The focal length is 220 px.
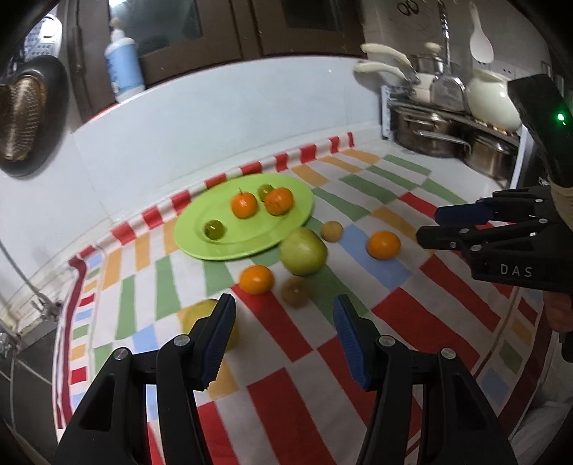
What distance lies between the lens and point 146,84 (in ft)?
0.918

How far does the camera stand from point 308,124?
441 mm

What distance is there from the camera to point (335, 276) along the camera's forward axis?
0.224 m

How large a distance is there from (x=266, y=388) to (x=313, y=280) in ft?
0.388

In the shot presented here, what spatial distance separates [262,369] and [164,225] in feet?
1.053

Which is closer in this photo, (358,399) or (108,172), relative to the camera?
(358,399)

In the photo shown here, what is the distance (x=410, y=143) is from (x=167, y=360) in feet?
2.021

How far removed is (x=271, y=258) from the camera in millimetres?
258

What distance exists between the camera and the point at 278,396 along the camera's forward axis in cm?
14.2

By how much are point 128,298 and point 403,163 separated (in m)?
0.535

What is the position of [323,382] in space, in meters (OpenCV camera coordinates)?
(0.031, 0.110, 0.146)

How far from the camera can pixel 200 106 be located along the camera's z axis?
0.316 m

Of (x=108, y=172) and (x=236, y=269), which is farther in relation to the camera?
(x=108, y=172)

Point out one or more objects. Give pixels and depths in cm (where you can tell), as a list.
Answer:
- rack [475, 123]
- big green apple [303, 251]: 20.8 cm
- yellow-green apple [201, 315]
- green plate [297, 211]: 29.8 cm

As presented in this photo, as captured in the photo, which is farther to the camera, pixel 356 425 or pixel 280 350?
pixel 280 350

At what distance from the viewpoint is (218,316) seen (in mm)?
95

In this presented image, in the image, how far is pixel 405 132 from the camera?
451 mm

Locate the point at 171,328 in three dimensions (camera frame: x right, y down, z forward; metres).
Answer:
(-0.121, 0.092, 0.202)
